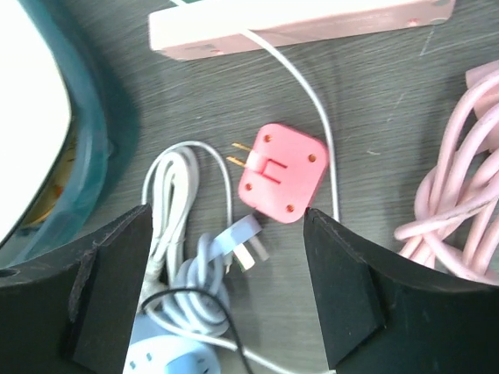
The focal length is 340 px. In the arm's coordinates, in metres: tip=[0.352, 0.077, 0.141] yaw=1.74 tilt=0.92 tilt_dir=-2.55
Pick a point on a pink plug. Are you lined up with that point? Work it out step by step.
Pink plug: at (286, 164)
Spot straight below the gripper: (301, 190)
Gap right in the picture ≈ -0.010 m
Gap up in the picture ≈ 0.017 m
Picture right, in the arm's axes = (cos(yaw), sin(yaw)) = (cos(1.74), sin(1.74)) = (-0.168, 0.986)
Picture up, in the arm's axes = (-sin(yaw), cos(yaw)) = (-0.986, -0.168)
Move = gap right × picture right + gap up × picture up = -0.010 × (-0.168, 0.986) + 0.017 × (-0.986, -0.168) = (-0.015, -0.013) m
Goal = tip + move = (0.352, 0.077) + (-0.015, -0.013) = (0.337, 0.064) m
Length of the move = √((-0.015)² + (-0.013)²) = 0.01985 m
Lined up (within 0.02 m)? 0.01985 < 0.02, so yes
